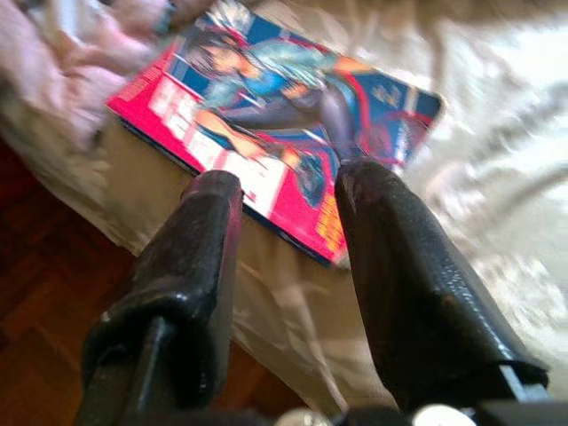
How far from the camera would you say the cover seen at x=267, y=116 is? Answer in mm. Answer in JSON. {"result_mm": 257}
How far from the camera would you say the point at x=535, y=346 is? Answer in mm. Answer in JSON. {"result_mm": 203}
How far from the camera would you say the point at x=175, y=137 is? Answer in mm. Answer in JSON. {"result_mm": 250}
